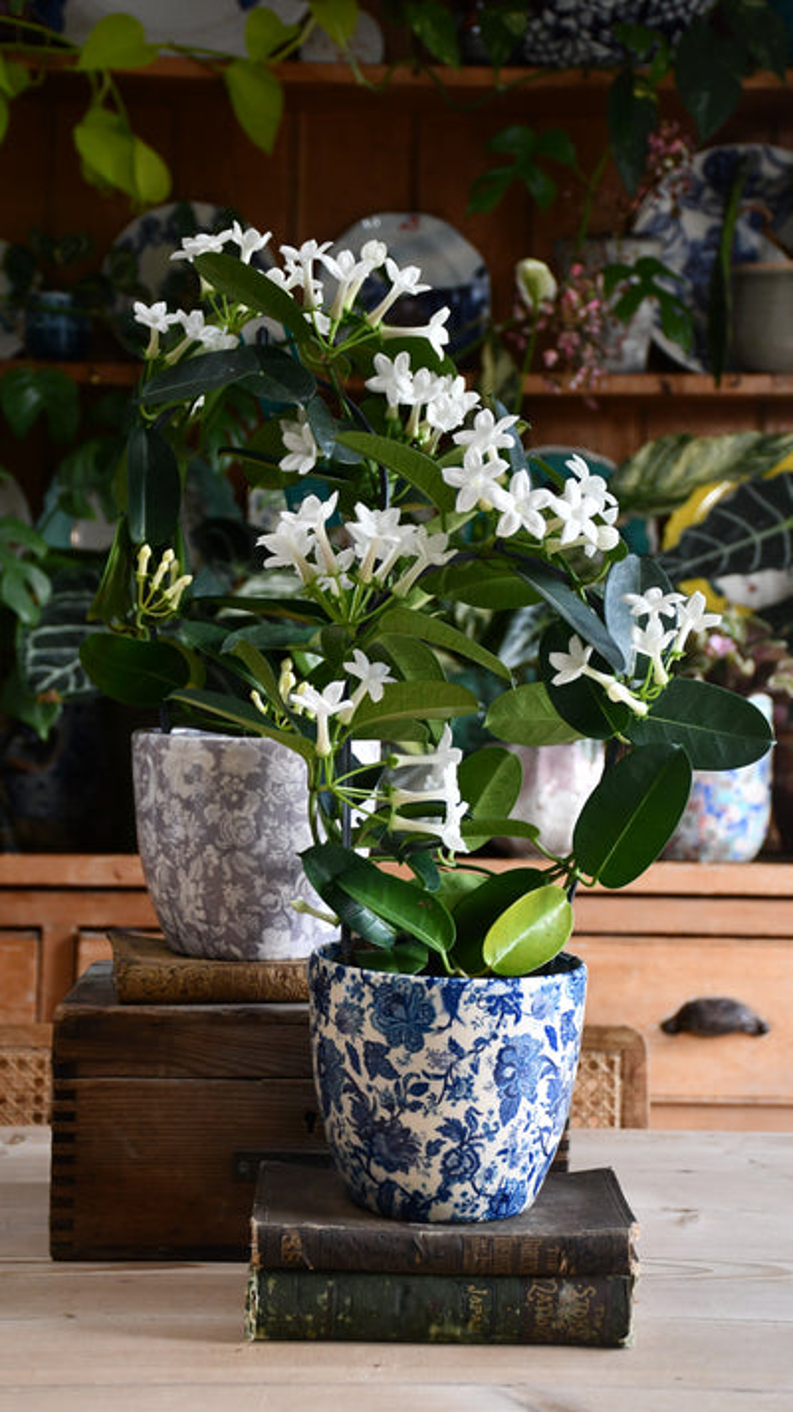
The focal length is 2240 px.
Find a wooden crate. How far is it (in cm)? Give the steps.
Position in the image: (169, 1121)
Edge pixels: (58, 1256), (264, 1006)
Size in pixels = √((264 − 58)² + (1256 − 1006)²) = 324 px
Real size ≈ 17.5 cm
Depth = focal length × real size ÷ size in pixels = 2240 × 17.5 ÷ 324 = 121.0 cm
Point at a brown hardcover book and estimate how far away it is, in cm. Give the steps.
Position in the image: (466, 1250)
Edge pixels: (252, 1226), (633, 1238)
Size in pixels = √((633 − 252)² + (1238 − 1226)²) = 381 px
Real size ≈ 18.0 cm
Depth = focal length × real size ÷ size in pixels = 2240 × 18.0 ÷ 381 = 105.8 cm
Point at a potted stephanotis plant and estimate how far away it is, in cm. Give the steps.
Position in the image: (393, 703)
Edge pixels: (290, 250), (528, 1202)
Size in pixels = √((528 − 290)² + (1202 − 250)²) = 981 px
Real size ≈ 47.4 cm
Depth = focal length × real size ÷ size in pixels = 2240 × 47.4 ÷ 981 = 108.2 cm
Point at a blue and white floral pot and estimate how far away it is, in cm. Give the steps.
Position in the image: (445, 1083)
Edge pixels: (314, 1067), (569, 1099)
Size in pixels = √((569 − 314)² + (1099 − 1067)²) = 257 px
Real size ≈ 12.2 cm
Depth = focal length × real size ÷ size in pixels = 2240 × 12.2 ÷ 257 = 106.3 cm
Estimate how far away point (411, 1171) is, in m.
1.067
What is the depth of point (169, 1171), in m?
1.205
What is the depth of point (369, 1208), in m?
1.088
